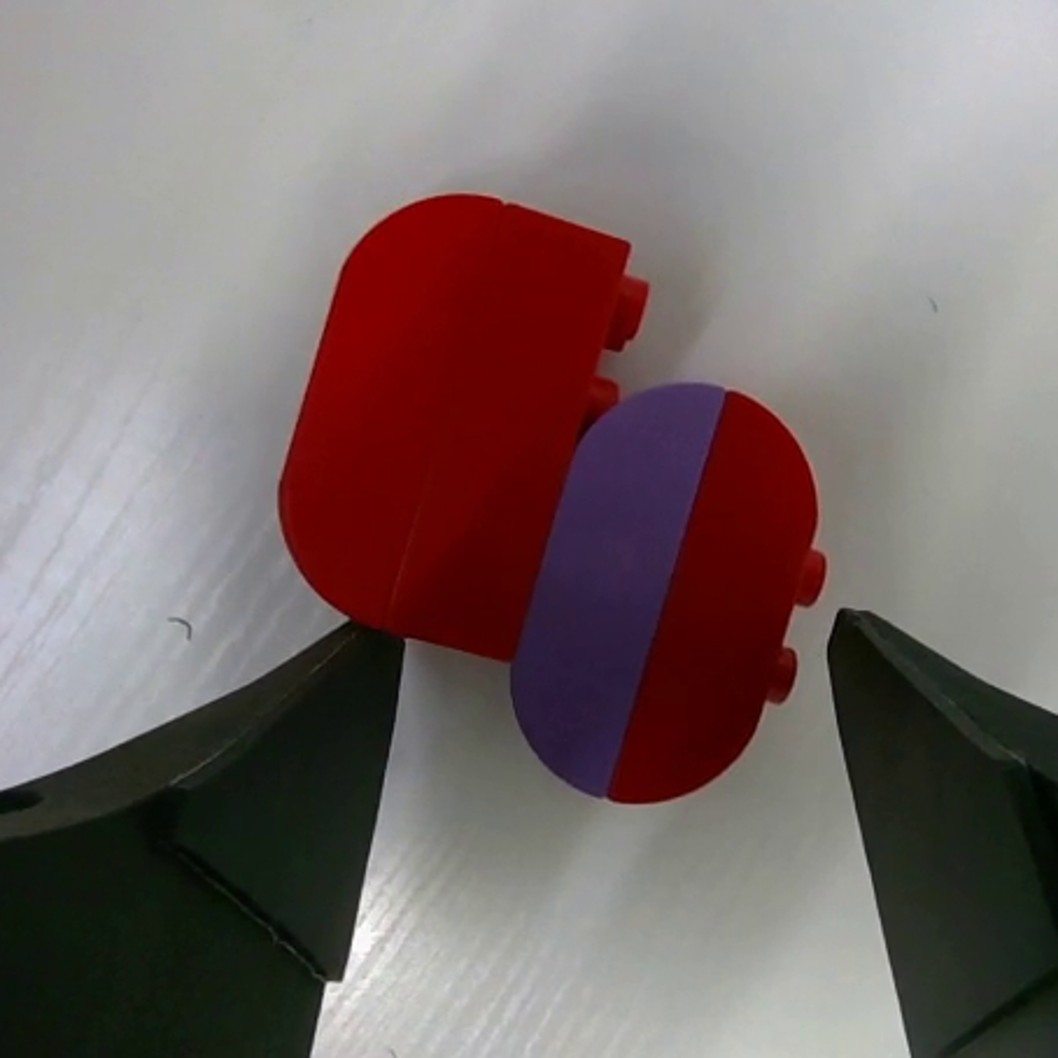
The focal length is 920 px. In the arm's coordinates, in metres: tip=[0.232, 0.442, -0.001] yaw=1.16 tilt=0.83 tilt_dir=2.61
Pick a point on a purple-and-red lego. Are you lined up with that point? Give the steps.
Purple-and-red lego: at (660, 593)
Going straight down, the gripper lands at: (612, 643)
Offset right in the picture: about 0.005 m
Offset up in the picture: about 0.010 m
Picture right, in the arm's axes = (cos(yaw), sin(yaw)) = (cos(1.16), sin(1.16)) = (0.399, 0.917)
Picture up, in the arm's axes = (-sin(yaw), cos(yaw)) = (-0.917, 0.399)
Move = offset right * picture right + offset up * picture up = 0.005 * (0.399, 0.917) + 0.010 * (-0.917, 0.399) = (-0.007, 0.009) m
New position = tip + move = (0.232, 0.442) + (-0.007, 0.009) = (0.225, 0.451) m
Length of the move = sqrt((-0.007)^2 + 0.009^2) = 0.011 m
Lined up (within 0.02 m)? 0.011 < 0.02, so yes
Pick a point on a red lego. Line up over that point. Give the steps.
Red lego: at (439, 418)
Going straight down, the gripper lands at: (612, 643)
Offset right in the picture: about -0.026 m
Offset up in the picture: about 0.035 m
Picture right, in the arm's axes = (cos(yaw), sin(yaw)) = (cos(1.16), sin(1.16)) = (0.399, 0.917)
Picture up, in the arm's axes = (-sin(yaw), cos(yaw)) = (-0.917, 0.399)
Move = offset right * picture right + offset up * picture up = -0.026 * (0.399, 0.917) + 0.035 * (-0.917, 0.399) = (-0.042, -0.010) m
New position = tip + move = (0.232, 0.442) + (-0.042, -0.010) = (0.190, 0.432) m
Length of the move = sqrt((-0.042)^2 + (-0.010)^2) = 0.043 m
Already lined up (within 0.02 m)? 0.043 >= 0.02, so no
